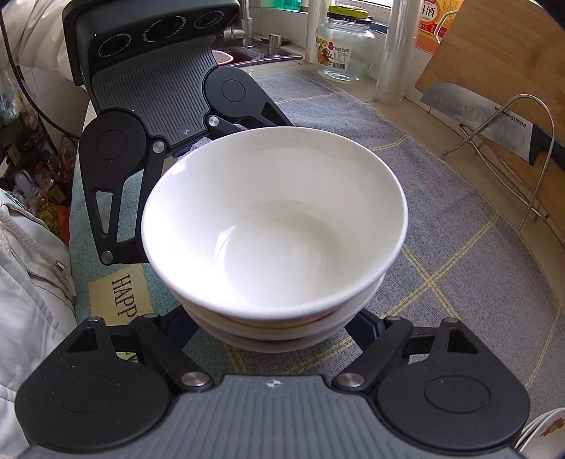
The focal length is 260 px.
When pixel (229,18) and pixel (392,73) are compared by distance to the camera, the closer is pixel (229,18).
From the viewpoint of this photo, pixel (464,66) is 220 mm away.
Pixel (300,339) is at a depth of 85 mm.
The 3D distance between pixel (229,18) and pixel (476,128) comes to 308 mm.
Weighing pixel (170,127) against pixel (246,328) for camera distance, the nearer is pixel (246,328).
